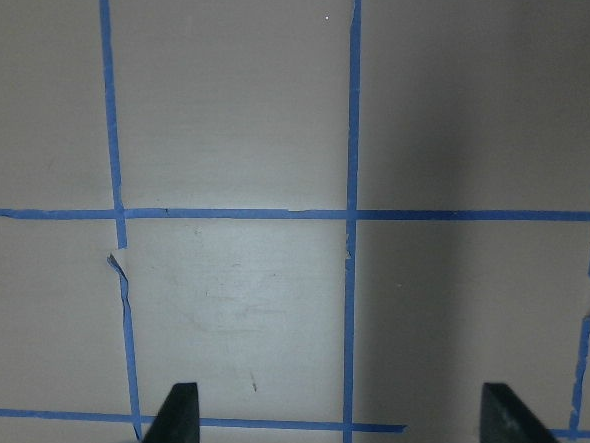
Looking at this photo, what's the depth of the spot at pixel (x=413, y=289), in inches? Roughly 19 inches
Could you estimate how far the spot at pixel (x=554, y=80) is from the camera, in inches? Roughly 17 inches
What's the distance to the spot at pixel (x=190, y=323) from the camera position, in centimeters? Roughly 50 centimeters
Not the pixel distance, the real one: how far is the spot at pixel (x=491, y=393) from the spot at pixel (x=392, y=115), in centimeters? Roughly 35 centimeters
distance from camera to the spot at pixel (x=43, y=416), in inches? Roughly 21 inches
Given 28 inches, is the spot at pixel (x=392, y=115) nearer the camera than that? Yes
